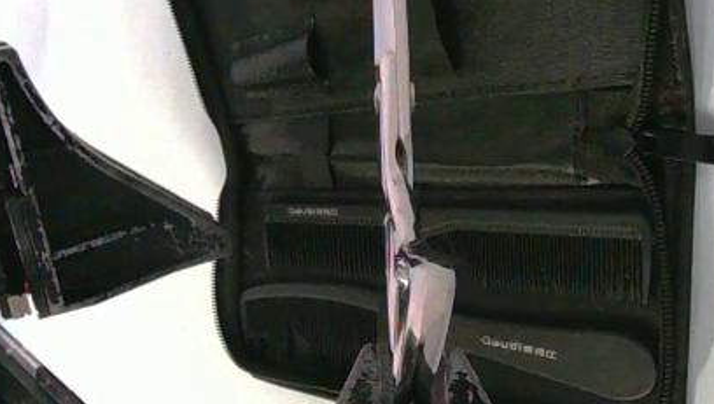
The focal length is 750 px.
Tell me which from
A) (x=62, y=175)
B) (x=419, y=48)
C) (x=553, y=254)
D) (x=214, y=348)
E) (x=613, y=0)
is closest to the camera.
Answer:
(x=613, y=0)

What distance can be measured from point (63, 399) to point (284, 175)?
11.30 inches

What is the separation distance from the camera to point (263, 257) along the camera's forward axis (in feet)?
1.138

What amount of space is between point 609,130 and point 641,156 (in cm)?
1.2

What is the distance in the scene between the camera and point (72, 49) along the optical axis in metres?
0.502

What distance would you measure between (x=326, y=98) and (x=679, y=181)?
0.147m

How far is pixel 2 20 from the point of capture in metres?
0.581

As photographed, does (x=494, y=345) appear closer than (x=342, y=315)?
Yes

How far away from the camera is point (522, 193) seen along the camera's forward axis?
247mm

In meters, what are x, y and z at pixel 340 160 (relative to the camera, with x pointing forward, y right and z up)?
(0.308, -0.006, 0.016)

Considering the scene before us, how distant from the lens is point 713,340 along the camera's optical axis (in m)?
0.210

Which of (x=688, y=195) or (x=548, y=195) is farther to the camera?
(x=548, y=195)

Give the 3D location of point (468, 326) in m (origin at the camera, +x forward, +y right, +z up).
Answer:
(0.261, 0.040, -0.044)

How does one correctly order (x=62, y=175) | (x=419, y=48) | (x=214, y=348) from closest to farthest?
1. (x=419, y=48)
2. (x=62, y=175)
3. (x=214, y=348)

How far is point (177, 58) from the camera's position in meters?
0.413

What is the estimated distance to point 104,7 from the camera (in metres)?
0.471

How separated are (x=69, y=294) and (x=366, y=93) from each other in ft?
0.452

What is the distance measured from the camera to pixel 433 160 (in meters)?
0.274

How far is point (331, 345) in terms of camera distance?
0.313 metres

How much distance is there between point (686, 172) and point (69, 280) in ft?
0.736

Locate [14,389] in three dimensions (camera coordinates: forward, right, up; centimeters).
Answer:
(55.7, -24.8, -13.7)

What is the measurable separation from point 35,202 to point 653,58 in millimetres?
215

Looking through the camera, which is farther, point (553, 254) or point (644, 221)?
point (553, 254)
